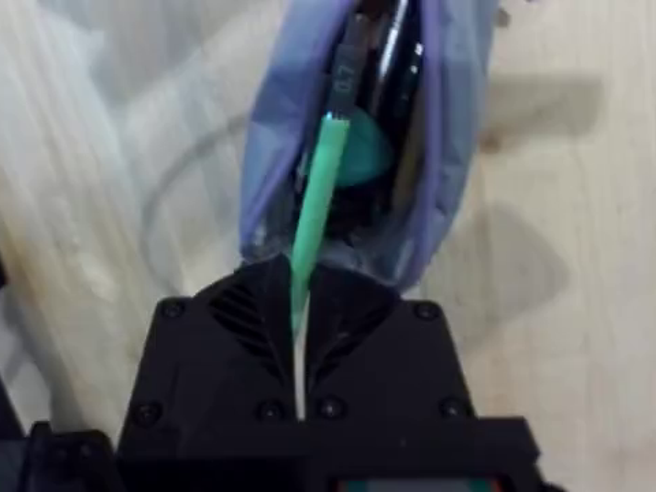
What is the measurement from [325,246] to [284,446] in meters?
0.16

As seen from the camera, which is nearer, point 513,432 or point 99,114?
point 513,432

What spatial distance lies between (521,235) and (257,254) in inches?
6.26

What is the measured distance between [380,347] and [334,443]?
0.04 metres

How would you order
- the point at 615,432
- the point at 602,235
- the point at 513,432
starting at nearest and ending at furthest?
1. the point at 513,432
2. the point at 602,235
3. the point at 615,432

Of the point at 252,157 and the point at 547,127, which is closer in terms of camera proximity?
the point at 252,157

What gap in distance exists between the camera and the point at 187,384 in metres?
0.13

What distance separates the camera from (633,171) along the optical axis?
0.919ft

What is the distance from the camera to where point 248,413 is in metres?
0.12

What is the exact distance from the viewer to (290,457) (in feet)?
0.33

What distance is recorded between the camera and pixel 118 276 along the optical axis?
0.32m

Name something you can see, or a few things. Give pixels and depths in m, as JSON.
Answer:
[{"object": "bag", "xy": [451, 151], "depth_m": 0.191}, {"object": "green pen", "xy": [316, 205], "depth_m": 0.190}]

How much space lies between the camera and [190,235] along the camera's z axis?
0.31 meters

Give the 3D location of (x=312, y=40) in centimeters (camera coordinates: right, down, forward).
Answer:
(-0.6, -7.6, 18.3)

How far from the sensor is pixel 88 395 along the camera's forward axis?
0.35m

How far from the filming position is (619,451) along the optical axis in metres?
0.34

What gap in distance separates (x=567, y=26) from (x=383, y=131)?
110mm

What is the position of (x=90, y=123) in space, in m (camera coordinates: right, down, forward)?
(-0.143, -0.074, 0.292)
